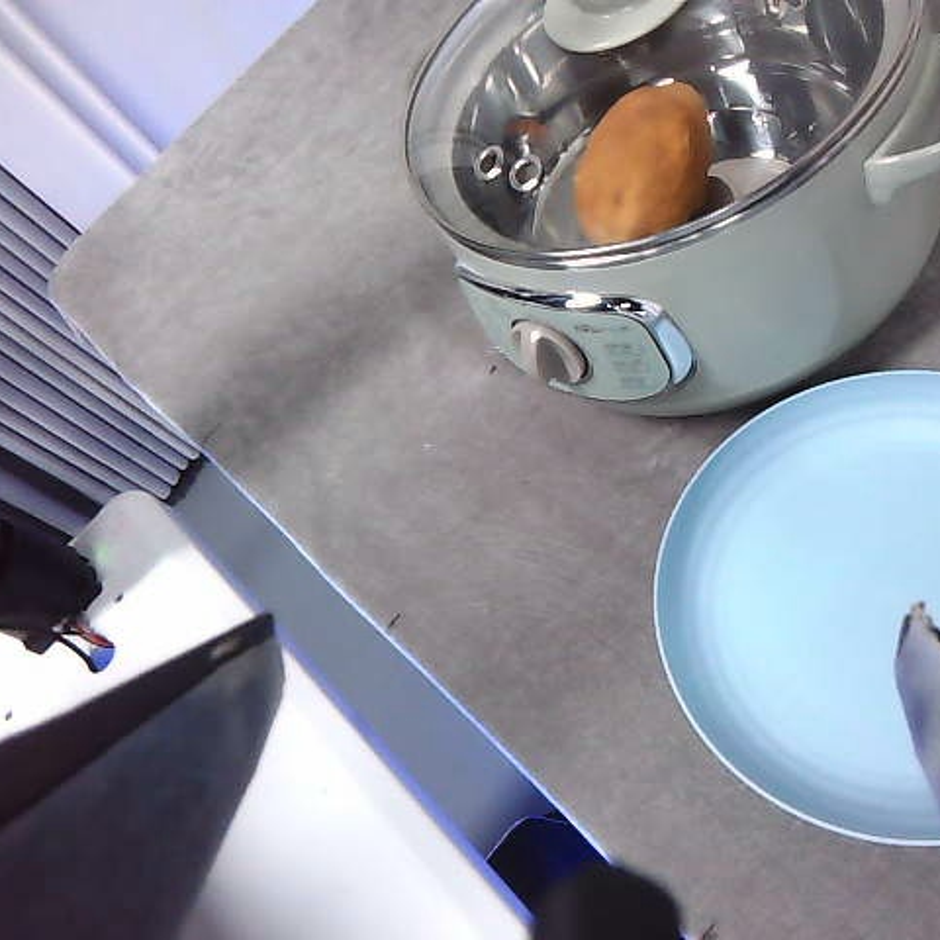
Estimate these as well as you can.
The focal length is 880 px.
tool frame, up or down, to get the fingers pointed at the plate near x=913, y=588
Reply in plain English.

In the gripper's own frame, pointing straight at the plate near x=913, y=588 requires the gripper to move down.

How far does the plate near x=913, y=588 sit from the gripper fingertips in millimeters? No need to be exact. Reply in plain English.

From the end effector fingertips to the plate it is 278mm.

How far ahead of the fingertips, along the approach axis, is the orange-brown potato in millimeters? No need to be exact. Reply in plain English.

Along the gripper's pointing direction, the orange-brown potato lies ahead of the fingertips by 324mm.

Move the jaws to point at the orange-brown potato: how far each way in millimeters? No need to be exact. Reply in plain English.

You point straight at the orange-brown potato after moving 23mm right and 56mm up.

